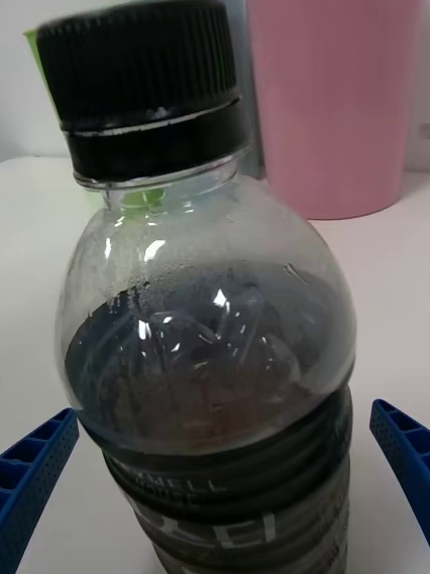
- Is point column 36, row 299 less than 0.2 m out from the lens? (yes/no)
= No.
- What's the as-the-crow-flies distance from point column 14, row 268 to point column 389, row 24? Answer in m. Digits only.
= 0.428
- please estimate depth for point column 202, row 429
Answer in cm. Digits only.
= 7.0
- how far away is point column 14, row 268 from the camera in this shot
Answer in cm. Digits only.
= 44.1
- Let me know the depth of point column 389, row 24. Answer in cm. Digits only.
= 32.8
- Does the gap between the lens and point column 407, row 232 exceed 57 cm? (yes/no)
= No.
